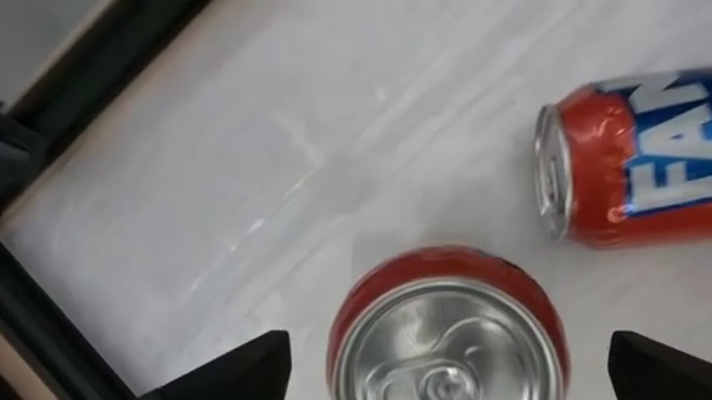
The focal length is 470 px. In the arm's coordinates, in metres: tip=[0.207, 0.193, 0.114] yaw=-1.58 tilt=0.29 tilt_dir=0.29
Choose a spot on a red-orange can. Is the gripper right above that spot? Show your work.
Red-orange can: pixel (448, 367)
Where the gripper would land: (446, 349)
Error right in the picture ≈ 0.000 m
Error up in the picture ≈ -0.004 m
Picture right, in the arm's axes = (cos(yaw), sin(yaw)) = (cos(-1.58), sin(-1.58)) = (-0.009, -1.000)
Picture up, in the arm's axes = (-sin(yaw), cos(yaw)) = (1.000, -0.009)
Move = error right · picture right + error up · picture up = 0.000 · (-0.009, -1.000) + (-0.004) · (1.000, -0.009) = (-0.004, 0.000) m
Target = tip + move = (0.207, 0.193) + (-0.004, 0.000) = (0.203, 0.193) m
Distance to move = √((-0.004)² + 0.000²) = 0.004 m
Lined up (within 0.02 m)? 0.004 < 0.02, so yes
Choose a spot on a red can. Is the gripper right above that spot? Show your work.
Red can: pixel (698, 154)
Where the gripper would land: (446, 349)
Error right in the picture ≈ 0.082 m
Error up in the picture ≈ 0.053 m
Picture right, in the arm's axes = (cos(yaw), sin(yaw)) = (cos(-1.58), sin(-1.58)) = (-0.009, -1.000)
Picture up, in the arm's axes = (-sin(yaw), cos(yaw)) = (1.000, -0.009)
Move = error right · picture right + error up · picture up = 0.082 · (-0.009, -1.000) + 0.053 · (1.000, -0.009) = (0.052, -0.082) m
Target = tip + move = (0.207, 0.193) + (0.052, -0.082) = (0.259, 0.111) m
Distance to move = √(0.052² + (-0.082)²) = 0.097 m
Lined up (within 0.02 m)? 0.097 ≥ 0.02, so no
